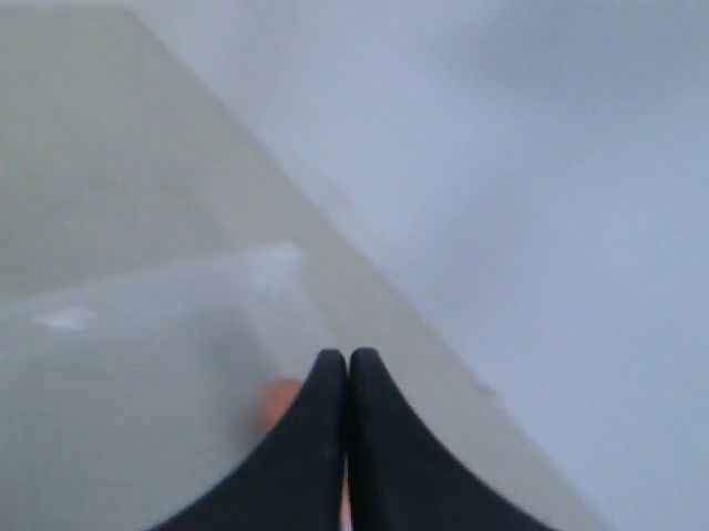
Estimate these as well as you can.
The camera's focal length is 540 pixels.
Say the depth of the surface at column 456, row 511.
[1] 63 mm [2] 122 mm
[1] 63 mm
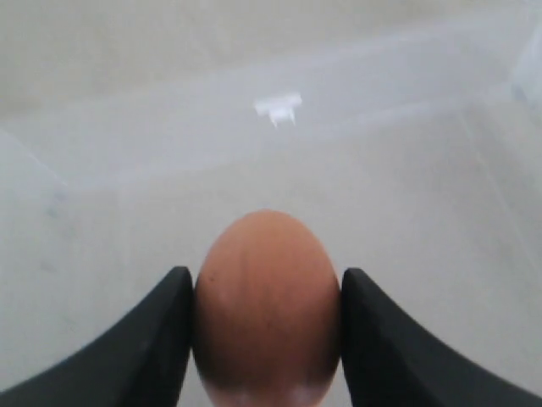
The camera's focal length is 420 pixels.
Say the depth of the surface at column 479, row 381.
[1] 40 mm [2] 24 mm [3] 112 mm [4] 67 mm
[4] 67 mm
